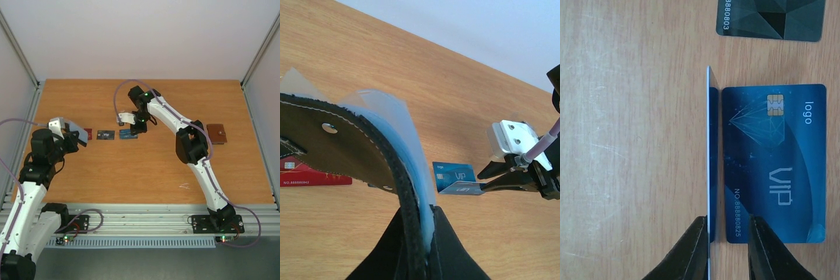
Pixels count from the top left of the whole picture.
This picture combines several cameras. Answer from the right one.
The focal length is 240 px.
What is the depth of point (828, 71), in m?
0.122
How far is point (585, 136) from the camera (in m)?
0.132
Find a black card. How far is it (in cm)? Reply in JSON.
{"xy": [772, 18], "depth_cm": 12.0}
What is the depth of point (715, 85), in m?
0.124
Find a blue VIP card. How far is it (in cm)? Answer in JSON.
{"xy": [778, 164], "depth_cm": 12.6}
